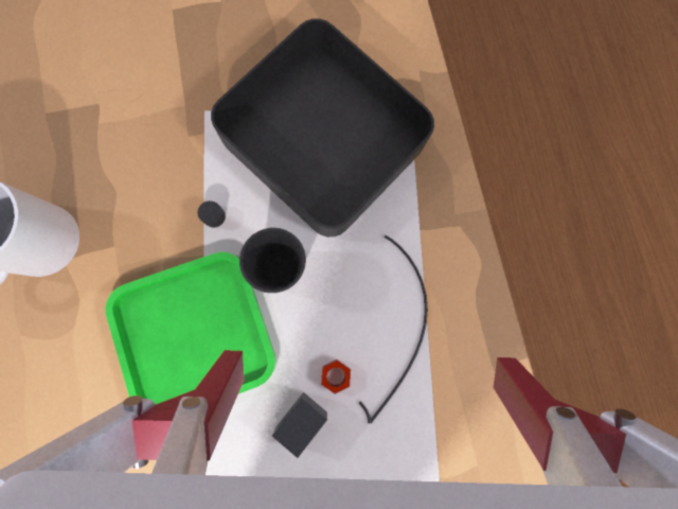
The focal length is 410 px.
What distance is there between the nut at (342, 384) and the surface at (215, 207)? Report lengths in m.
0.250m
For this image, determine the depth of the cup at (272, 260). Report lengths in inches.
19.5in
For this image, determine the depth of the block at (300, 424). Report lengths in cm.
43.2cm
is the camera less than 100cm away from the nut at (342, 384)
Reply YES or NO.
YES
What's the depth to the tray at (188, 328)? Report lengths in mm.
479mm
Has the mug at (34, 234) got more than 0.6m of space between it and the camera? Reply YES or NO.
NO
